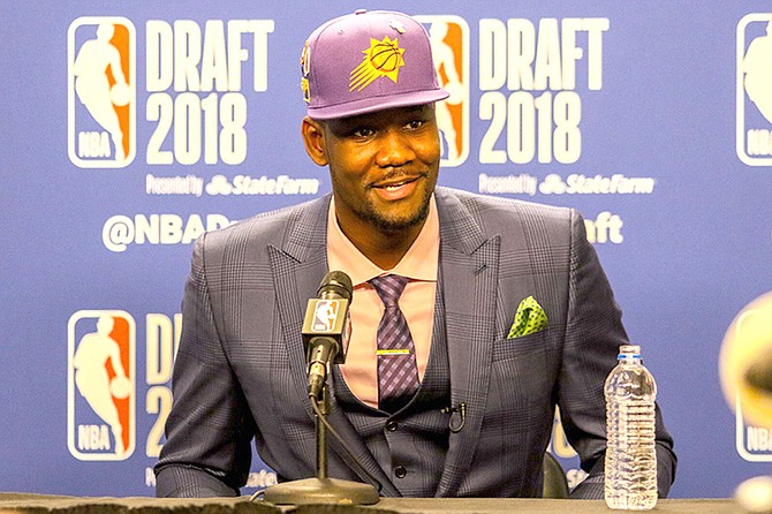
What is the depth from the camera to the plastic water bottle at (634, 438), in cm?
387.3
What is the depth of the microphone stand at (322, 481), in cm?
370.5
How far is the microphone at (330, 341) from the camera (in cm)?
369.9
